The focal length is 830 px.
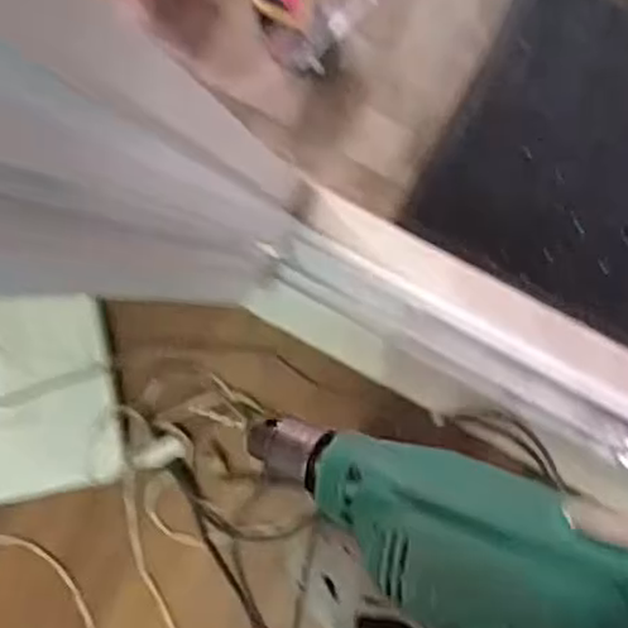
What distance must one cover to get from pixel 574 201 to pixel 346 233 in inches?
11.70

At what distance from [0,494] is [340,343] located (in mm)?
536

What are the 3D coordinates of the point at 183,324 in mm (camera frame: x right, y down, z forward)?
(-179, 14, 1144)

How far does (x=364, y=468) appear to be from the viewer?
0.349 m

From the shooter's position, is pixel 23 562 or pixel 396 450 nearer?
pixel 396 450

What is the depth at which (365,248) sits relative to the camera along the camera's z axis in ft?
3.486

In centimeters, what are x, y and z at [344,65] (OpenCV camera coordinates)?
(4.1, -33.8, 112.3)

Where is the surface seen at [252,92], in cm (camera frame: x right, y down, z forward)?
(-8.5, -30.6, 114.7)

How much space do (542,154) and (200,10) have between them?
0.523m

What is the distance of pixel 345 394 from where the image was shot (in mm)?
1139

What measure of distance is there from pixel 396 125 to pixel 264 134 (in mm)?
193

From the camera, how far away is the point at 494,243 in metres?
1.082

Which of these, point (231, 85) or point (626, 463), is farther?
point (231, 85)

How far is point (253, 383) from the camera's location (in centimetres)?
114.0

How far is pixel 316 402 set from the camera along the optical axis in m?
1.137

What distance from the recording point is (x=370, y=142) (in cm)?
112.8

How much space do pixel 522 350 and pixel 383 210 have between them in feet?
0.876

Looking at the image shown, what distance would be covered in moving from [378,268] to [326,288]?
72 mm

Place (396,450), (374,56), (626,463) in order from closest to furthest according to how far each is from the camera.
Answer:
1. (396,450)
2. (626,463)
3. (374,56)

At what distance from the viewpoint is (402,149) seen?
1108 millimetres

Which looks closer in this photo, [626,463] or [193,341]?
[626,463]

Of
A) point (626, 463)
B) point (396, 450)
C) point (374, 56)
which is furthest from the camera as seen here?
point (374, 56)

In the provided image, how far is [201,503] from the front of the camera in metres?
1.144
